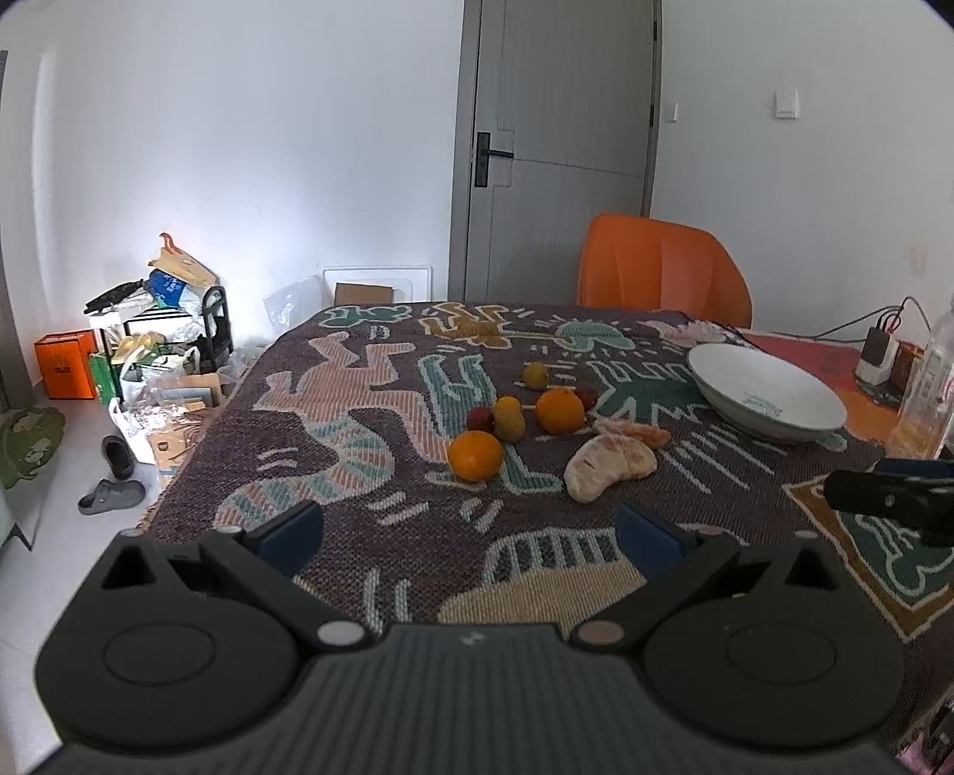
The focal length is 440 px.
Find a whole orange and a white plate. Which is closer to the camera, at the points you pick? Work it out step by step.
Whole orange: at (475, 456), depth ≈ 30.1 cm
White plate: at (763, 394), depth ≈ 45.5 cm
Depths: 30.1 < 45.5
Answer: whole orange
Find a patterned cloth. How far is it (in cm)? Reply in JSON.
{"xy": [349, 412], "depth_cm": 37.5}
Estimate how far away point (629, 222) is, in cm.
93.5
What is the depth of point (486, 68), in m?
1.430
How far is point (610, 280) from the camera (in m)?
0.907
